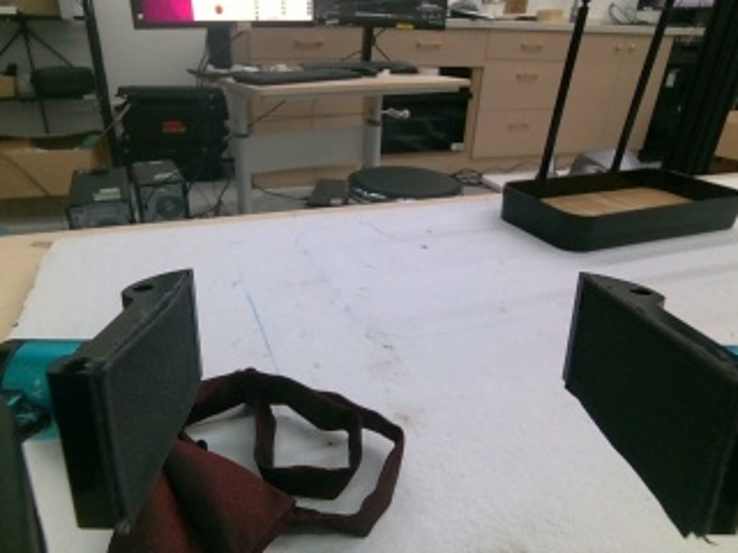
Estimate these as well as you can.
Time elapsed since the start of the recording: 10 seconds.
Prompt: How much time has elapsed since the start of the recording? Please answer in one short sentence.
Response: The elapsed time is 10 seconds.

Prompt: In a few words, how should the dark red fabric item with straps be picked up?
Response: Pinch the fabric gently, avoiding tangles.

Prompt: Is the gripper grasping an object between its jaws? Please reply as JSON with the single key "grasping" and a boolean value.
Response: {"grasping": false}

Prompt: Distance from point x=208, y=231 to the loose strap at pixel x=326, y=427 in millimetres? Reply in plain English.
Response: roughly 251 millimetres

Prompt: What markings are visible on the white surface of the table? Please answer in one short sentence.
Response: The white surface bears faint blue lines and some dark smudges.

